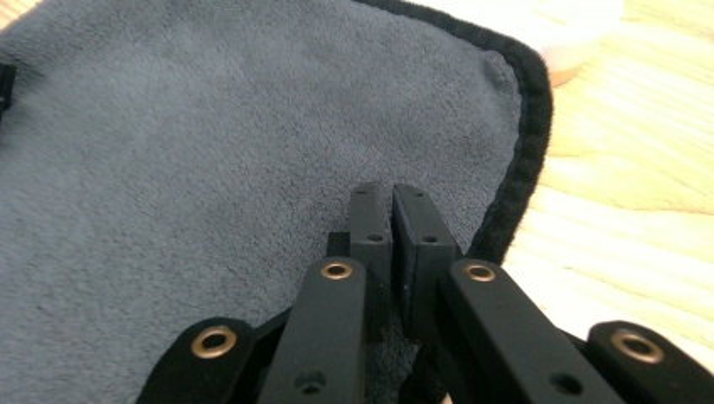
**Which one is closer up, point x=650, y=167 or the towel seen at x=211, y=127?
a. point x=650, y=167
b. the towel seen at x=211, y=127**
b

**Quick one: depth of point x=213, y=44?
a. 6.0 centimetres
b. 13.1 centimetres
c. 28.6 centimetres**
b

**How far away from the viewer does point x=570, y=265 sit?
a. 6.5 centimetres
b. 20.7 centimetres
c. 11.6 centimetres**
c

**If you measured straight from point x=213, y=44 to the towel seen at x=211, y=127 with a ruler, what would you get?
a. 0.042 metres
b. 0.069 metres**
a

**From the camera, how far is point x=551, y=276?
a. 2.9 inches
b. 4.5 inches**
b

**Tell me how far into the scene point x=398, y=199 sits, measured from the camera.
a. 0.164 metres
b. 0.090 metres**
b

